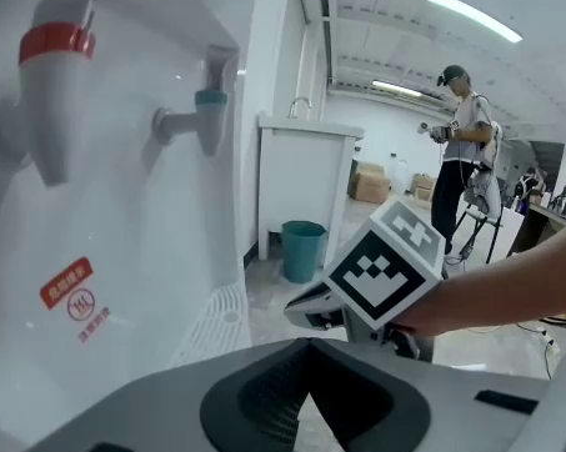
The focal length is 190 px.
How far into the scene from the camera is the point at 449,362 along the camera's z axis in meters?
0.500

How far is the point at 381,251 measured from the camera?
0.115 meters

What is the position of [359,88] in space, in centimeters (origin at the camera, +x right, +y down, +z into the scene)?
(183.9, -358.5, 407.0)

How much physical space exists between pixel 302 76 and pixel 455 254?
2.810 metres

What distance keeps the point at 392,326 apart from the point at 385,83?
5141 millimetres

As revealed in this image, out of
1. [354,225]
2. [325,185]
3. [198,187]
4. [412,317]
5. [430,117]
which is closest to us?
[412,317]

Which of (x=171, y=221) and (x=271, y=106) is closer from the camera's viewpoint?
(x=171, y=221)

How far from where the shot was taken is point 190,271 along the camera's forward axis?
19.5 centimetres

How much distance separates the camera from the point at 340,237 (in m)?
1.606

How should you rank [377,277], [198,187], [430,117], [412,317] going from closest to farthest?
1. [377,277]
2. [412,317]
3. [198,187]
4. [430,117]

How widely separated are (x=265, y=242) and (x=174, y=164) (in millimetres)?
1003

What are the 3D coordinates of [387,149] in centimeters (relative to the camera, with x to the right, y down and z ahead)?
(269.2, -208.3, 437.6)

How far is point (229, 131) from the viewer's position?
7.60 inches

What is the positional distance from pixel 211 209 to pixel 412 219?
0.207 meters

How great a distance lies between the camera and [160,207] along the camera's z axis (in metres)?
0.147

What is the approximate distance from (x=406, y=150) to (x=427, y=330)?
5.580 metres

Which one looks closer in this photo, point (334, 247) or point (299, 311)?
point (299, 311)

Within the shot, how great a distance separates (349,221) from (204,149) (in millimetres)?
2066

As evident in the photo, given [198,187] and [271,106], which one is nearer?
[198,187]

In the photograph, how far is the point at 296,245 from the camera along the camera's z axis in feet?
2.899

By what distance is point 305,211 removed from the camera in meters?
1.033

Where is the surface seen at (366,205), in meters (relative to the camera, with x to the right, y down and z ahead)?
(1.333, -0.352, 2.851)

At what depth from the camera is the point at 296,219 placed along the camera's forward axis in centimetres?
106.0
